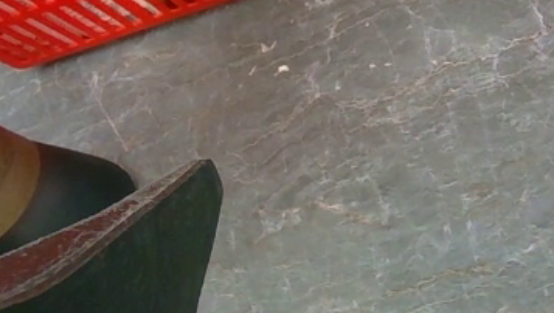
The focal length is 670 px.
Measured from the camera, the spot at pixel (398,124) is 15.3 inches away.
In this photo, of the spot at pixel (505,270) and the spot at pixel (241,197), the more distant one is the spot at pixel (241,197).
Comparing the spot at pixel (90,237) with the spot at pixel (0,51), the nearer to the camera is the spot at pixel (90,237).
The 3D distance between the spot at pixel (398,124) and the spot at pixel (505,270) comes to 4.2 inches.
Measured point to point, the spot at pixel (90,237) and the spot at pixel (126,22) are 16.6 inches apart.
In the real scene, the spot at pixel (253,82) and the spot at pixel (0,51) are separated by 8.0 inches, point to point.
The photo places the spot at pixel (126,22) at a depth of 20.0 inches.
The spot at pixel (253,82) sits 18.0 inches from the camera.
